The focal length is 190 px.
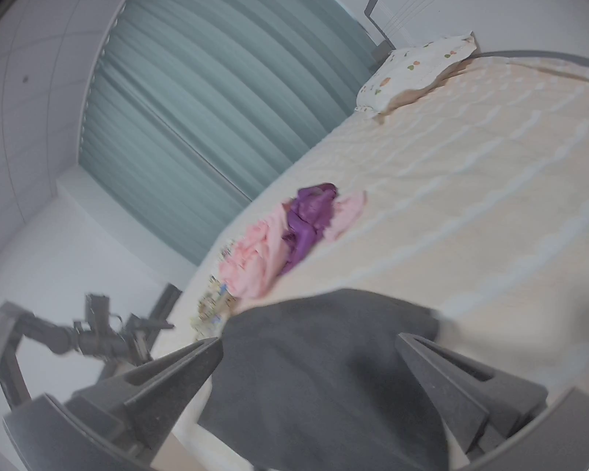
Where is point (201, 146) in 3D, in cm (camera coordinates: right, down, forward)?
(-88.5, -85.2, 162.8)

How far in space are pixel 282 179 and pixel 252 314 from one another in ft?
3.302

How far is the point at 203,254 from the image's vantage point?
2.594 meters

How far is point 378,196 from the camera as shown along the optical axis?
283 millimetres

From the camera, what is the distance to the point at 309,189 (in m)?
0.396

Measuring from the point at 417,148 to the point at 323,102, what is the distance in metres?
1.328

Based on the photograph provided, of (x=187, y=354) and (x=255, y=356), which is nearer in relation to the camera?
(x=187, y=354)

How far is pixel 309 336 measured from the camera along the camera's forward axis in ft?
0.550

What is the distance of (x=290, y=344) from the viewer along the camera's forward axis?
0.573 feet

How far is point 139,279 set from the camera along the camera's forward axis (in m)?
2.227

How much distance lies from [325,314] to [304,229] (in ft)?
0.582

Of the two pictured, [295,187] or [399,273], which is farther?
[295,187]

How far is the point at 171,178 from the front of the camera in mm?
1877

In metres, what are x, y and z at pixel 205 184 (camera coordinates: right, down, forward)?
(-0.938, -0.540, 1.889)

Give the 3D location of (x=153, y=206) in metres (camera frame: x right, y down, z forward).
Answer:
(-1.851, -0.394, 2.168)

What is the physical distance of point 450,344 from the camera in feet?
0.317

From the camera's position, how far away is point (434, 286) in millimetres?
136

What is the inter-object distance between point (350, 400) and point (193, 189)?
2247 mm

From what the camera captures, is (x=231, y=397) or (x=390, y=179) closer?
(x=231, y=397)

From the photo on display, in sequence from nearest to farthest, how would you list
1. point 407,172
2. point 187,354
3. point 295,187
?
point 187,354 → point 407,172 → point 295,187

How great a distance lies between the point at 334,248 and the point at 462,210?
179mm

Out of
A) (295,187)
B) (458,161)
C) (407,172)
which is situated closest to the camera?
(458,161)

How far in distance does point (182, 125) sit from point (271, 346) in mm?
2036
